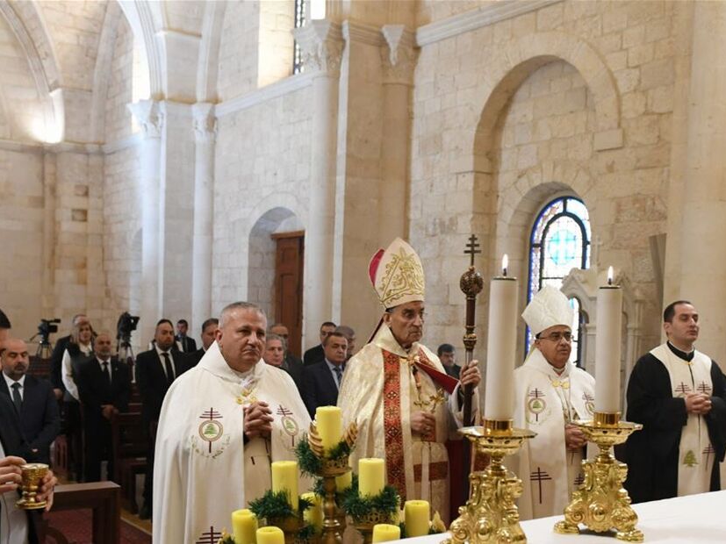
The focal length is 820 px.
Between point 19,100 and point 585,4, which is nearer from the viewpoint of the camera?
point 585,4

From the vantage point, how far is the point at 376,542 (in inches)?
73.3

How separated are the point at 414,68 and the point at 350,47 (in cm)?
83

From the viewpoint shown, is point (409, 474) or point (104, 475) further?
point (104, 475)

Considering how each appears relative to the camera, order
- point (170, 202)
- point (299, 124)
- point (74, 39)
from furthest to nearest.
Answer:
point (74, 39) → point (170, 202) → point (299, 124)

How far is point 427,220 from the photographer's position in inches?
387

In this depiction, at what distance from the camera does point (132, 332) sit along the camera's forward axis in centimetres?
1596

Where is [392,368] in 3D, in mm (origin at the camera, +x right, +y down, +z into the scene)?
(144, 465, 3930)

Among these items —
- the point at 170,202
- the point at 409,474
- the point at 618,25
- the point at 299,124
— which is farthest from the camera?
the point at 170,202

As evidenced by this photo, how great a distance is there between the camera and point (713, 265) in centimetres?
602

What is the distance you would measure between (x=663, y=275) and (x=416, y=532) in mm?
5522

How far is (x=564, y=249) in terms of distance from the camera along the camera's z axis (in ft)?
28.2

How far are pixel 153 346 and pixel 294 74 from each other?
19.7 feet

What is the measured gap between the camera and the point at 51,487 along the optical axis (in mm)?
2544

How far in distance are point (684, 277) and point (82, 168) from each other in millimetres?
14901

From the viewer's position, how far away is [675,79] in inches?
277

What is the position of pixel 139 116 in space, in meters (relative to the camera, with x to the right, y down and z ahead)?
(-3.90, -2.72, 14.56)

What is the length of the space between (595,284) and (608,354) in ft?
19.3

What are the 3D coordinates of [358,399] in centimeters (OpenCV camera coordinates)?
(-2, 61, 391)

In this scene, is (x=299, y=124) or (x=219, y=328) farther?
(x=299, y=124)

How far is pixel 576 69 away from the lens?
8.22 metres

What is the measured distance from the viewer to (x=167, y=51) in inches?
549

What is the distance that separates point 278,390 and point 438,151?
6.19m
